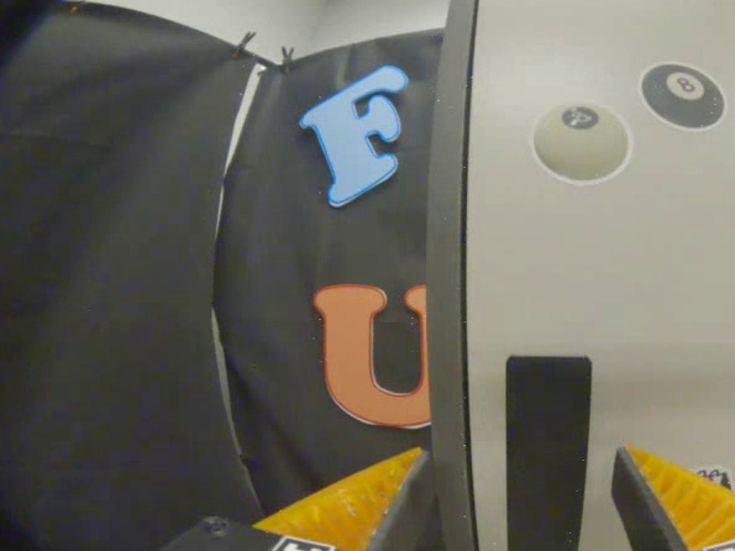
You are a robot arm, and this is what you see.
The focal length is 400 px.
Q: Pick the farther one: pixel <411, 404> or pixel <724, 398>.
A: pixel <411, 404>
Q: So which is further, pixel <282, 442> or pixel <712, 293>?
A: pixel <282, 442>
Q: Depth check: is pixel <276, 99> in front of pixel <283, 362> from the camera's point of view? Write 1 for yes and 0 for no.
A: 0
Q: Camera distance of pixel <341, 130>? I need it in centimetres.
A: 93.3
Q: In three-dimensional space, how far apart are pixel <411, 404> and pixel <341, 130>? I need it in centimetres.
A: 73.5
